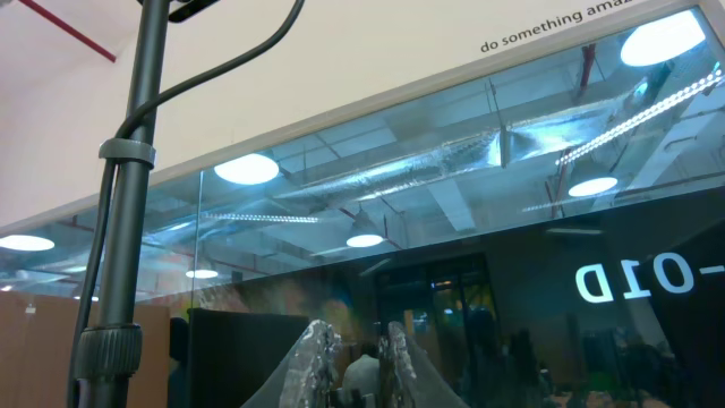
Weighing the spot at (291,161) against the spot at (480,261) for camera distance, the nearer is the spot at (480,261).
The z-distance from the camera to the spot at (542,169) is 6.0 ft.
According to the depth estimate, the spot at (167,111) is 4.9 ft from the camera.
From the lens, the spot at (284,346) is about 4.3 ft away.
